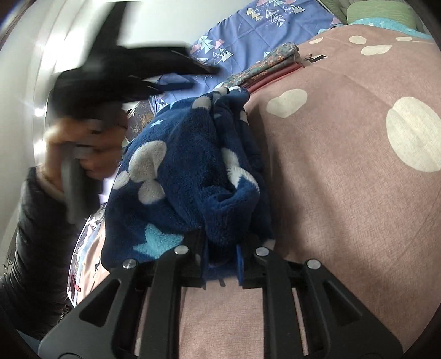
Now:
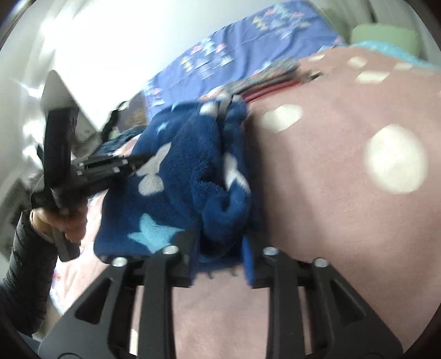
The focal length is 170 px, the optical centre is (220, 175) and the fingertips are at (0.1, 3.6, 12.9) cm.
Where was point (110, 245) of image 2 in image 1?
[116, 257]
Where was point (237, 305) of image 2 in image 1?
[251, 315]
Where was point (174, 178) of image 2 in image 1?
[174, 184]
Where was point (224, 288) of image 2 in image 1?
[236, 297]
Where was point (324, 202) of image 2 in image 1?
[341, 191]
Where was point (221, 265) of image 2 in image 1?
[231, 272]
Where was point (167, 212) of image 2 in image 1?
[173, 220]
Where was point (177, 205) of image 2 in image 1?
[182, 213]
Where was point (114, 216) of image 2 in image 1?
[118, 228]
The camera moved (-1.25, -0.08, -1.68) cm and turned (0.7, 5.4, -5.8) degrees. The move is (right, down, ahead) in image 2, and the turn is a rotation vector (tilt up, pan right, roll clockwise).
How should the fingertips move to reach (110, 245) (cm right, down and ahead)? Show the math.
In image 1: (116, 257)
Lens distortion: too large to triangulate
Estimated depth ≈ 14.1 cm
Right of the camera ≈ -11.6 cm
Down from the camera ≈ 7.3 cm
From the fingertips = (right, down, depth) − fingertips = (-11.6, 7.3, 14.1) − (0.1, 3.6, 12.9) = (-11.7, 3.7, 1.2) cm
Between the fingers? no
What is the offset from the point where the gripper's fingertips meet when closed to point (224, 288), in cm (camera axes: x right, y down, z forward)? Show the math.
In image 1: (236, 297)
Lens distortion: large, but it has little effect on this depth
With the camera's turn undone = (236, 297) rotated by (-0.7, -5.4, 5.8) degrees = (207, 300)
Disparity in x = 207 − 224 = -17 px
Pixels from centre = 207 − 220 = -13 px
Depth = (focal length × move right − pixels from centre × move ahead) / disparity = (170 × (-1.25) − (-13) × (-1.68)) / (-17) = (-212.5 − 21.84) / (-17) = -234.34 / (-17) = 13.8 cm
Right of the camera ≈ 0.3 cm
Down from the camera ≈ 10.9 cm
From the fingertips = (right, down, depth) − fingertips = (0.3, 10.9, 13.8) − (0.1, 3.6, 12.9) = (0.2, 7.3, 0.9) cm
Between the fingers? no
